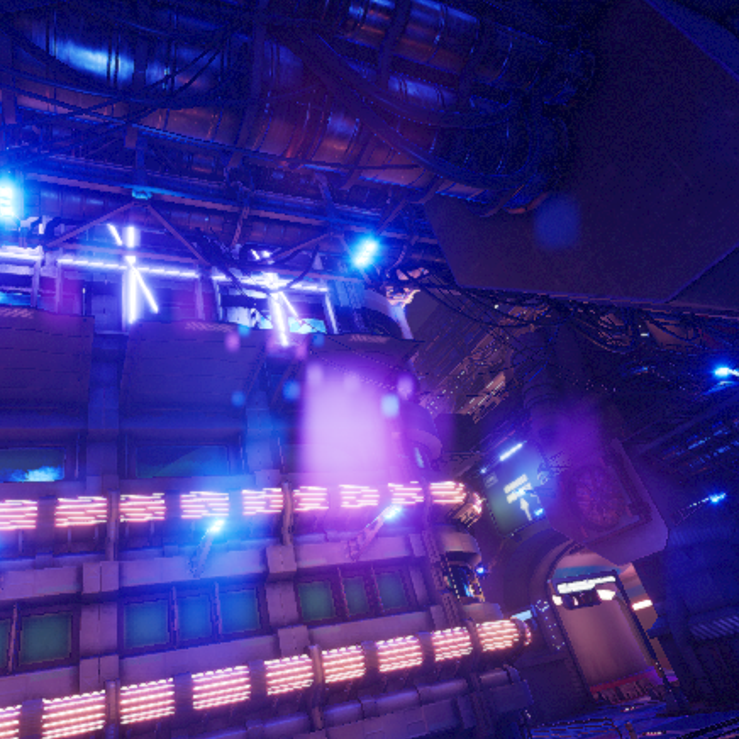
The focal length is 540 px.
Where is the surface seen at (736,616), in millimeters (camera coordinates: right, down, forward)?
(18550, 12622, 30547)

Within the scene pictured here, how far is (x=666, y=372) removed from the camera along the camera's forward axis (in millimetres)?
44090

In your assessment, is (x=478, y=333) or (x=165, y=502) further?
(x=478, y=333)

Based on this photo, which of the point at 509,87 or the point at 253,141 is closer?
the point at 253,141

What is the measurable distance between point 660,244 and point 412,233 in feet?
25.7

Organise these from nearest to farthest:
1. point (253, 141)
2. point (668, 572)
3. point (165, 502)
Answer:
point (253, 141), point (165, 502), point (668, 572)

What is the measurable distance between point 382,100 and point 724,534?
116 ft

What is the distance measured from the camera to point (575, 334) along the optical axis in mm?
46822

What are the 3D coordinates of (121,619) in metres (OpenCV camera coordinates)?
(-6.58, 6.57, 13.70)

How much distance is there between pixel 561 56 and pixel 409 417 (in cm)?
1435

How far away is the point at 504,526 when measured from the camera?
47161mm

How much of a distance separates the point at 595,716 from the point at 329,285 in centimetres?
3605

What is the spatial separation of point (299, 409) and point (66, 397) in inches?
298

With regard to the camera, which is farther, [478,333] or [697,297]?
[478,333]

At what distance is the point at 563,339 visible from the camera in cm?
4563

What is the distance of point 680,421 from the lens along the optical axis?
30943mm

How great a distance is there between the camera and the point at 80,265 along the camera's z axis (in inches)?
714

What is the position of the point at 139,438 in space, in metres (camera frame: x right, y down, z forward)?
(-7.36, 2.17, 16.55)

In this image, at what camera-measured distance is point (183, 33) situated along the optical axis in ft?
20.4

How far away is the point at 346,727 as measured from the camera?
14.4 meters

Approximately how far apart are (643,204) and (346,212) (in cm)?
827

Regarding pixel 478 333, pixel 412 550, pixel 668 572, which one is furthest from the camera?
pixel 478 333

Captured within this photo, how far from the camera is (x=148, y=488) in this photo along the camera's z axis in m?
15.4
